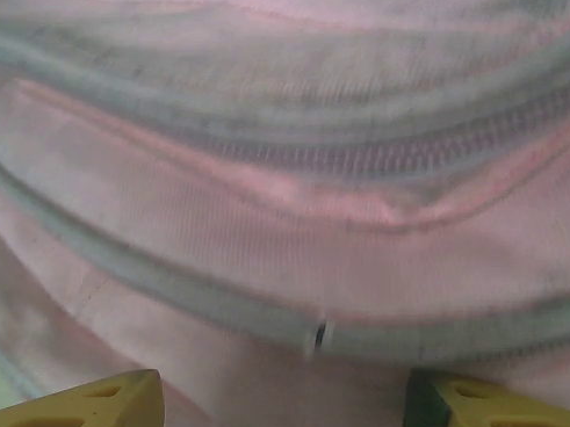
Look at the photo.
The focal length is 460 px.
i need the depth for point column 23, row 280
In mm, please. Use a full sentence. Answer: From where the picture was taken, point column 23, row 280 is about 140 millimeters away.
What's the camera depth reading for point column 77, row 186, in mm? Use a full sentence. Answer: The picture puts point column 77, row 186 at a depth of 131 millimeters.
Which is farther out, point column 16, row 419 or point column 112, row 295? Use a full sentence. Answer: Given point column 16, row 419 and point column 112, row 295, the farther one from the lens is point column 112, row 295.
